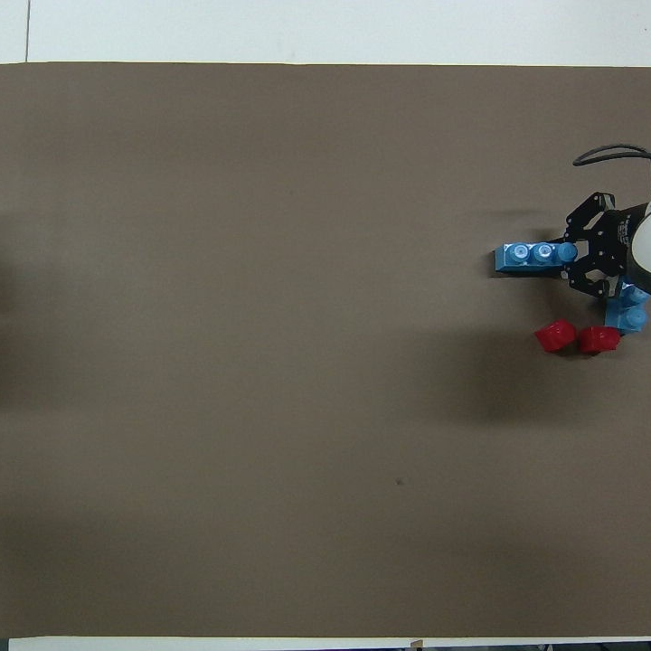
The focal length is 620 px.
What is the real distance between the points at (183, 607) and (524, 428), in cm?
51.5
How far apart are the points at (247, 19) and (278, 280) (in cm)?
39.2
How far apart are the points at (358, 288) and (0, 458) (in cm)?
53.9
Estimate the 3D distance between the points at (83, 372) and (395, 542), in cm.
48.0
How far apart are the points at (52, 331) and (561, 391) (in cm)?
70.2
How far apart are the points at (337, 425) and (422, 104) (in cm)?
47.4
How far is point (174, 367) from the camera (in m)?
0.85
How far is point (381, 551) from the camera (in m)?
0.82
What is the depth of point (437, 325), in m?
0.86
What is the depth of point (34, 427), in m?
0.84
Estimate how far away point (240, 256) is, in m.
0.87
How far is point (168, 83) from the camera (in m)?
0.89
